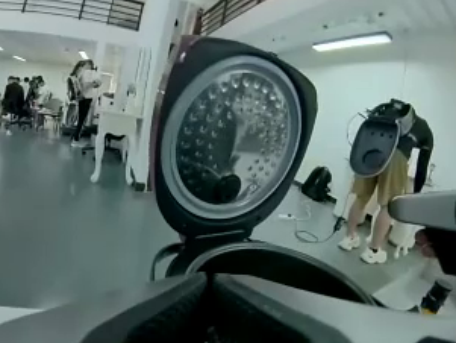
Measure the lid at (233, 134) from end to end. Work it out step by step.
True span: about 26.0 cm
Endpoints: (214, 233), (251, 47)
Span in pixels = sqrt((251 - 214)^2 + (233 - 47)^2) = 190 px
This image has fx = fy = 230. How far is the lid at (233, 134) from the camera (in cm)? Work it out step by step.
Depth = focal length * true span / span in pixels = 230 * 26.0 / 190 = 31.5 cm
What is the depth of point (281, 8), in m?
2.73
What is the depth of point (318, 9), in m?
2.30
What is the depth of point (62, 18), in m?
4.18
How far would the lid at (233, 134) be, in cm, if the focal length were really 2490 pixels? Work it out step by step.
Depth = focal length * true span / span in pixels = 2490 * 26.0 / 190 = 340.7 cm
